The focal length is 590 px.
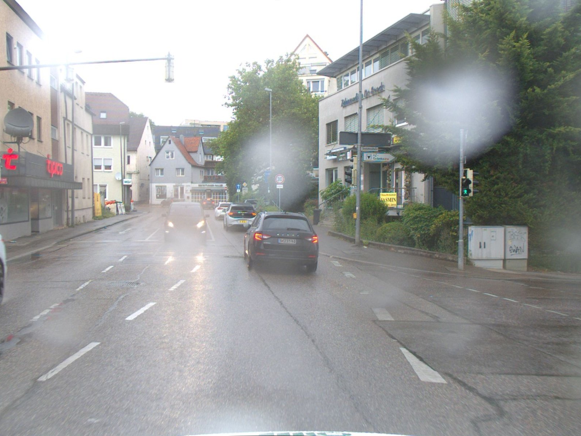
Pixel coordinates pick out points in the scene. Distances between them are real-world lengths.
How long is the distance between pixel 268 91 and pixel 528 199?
3258 cm

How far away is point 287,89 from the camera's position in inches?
1996

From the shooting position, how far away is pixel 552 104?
19190 mm

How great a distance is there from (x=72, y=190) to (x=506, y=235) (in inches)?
1021

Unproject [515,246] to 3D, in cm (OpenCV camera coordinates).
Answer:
(786, 94, 2075)

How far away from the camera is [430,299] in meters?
11.2

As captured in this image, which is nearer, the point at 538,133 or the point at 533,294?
the point at 533,294

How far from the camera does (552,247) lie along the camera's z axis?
72.6 feet

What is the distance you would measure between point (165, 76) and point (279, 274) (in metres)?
9.11

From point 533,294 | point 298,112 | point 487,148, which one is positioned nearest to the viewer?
point 533,294

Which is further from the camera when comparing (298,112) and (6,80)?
(298,112)

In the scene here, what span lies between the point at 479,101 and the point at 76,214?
27.0 metres

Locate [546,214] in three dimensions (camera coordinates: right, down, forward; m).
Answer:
(8.89, -0.12, 20.65)

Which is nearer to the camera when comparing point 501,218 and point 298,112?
point 501,218

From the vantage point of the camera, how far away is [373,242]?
22683 millimetres

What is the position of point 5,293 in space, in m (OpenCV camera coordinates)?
(-4.49, 1.13, 9.12)

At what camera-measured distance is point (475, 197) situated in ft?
67.9

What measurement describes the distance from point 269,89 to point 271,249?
3566 centimetres

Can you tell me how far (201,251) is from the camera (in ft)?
64.2

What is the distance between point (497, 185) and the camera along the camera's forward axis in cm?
2005

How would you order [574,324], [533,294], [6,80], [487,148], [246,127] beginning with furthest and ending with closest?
[246,127] > [6,80] > [487,148] > [533,294] > [574,324]

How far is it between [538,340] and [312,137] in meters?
43.8

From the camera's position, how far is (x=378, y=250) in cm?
2170
